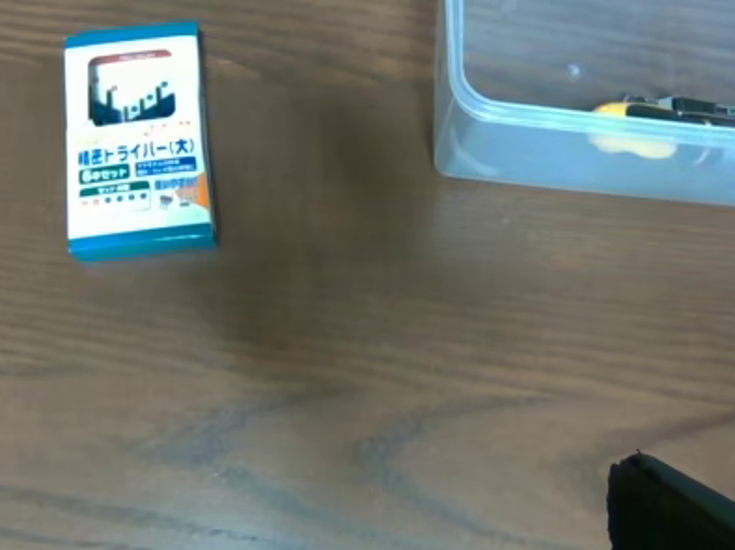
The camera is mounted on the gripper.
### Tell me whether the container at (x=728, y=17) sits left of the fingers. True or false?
false

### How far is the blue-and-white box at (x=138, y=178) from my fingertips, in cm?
My estimate: 26.3 cm.

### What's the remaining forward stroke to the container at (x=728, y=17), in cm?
That'd be 34.7 cm.

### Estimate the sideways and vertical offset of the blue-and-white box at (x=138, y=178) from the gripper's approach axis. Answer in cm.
It's 9.5 cm left and 2.7 cm down.

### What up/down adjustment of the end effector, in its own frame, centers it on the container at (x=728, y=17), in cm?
Offset is 4.8 cm up.

